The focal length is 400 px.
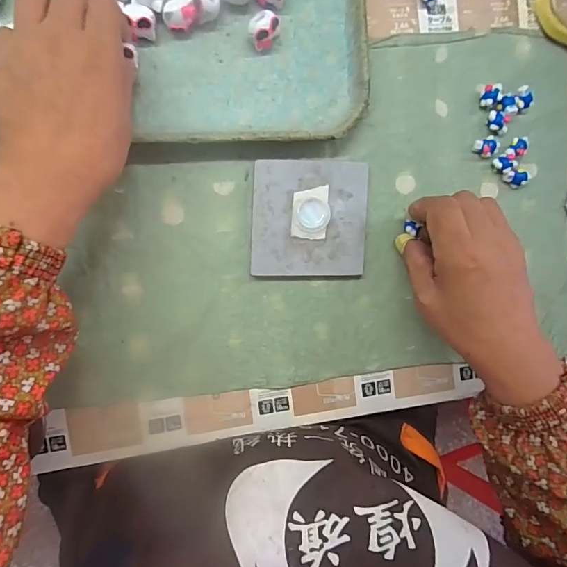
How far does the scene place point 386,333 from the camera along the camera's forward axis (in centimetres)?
37.0

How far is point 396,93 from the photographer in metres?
0.355

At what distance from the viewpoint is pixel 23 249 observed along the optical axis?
0.701 ft

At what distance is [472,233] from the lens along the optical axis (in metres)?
0.290

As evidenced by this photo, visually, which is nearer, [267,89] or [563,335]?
[267,89]

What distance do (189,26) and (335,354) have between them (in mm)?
300

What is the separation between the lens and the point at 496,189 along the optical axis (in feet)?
1.238

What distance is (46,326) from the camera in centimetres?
21.9

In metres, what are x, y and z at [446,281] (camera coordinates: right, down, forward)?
(0.117, -0.002, 0.293)

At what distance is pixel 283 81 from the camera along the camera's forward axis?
1.105ft

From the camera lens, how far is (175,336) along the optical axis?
1.105 feet

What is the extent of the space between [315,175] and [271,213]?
0.050 m

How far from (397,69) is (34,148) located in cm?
29.7

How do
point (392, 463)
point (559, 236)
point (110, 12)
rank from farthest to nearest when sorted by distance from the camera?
point (559, 236) → point (392, 463) → point (110, 12)

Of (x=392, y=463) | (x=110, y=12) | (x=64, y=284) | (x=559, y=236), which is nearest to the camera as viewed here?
(x=110, y=12)

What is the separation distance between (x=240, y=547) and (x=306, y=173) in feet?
0.896

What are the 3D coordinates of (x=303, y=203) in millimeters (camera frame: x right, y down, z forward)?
(16, -67, 335)

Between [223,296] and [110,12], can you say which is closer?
[110,12]

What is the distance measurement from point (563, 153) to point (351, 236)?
0.718ft

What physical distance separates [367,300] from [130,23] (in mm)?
294

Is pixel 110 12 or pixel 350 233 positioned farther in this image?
pixel 350 233

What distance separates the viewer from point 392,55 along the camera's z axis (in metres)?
0.352

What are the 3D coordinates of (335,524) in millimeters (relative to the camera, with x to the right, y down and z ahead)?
(32, 154, 255)
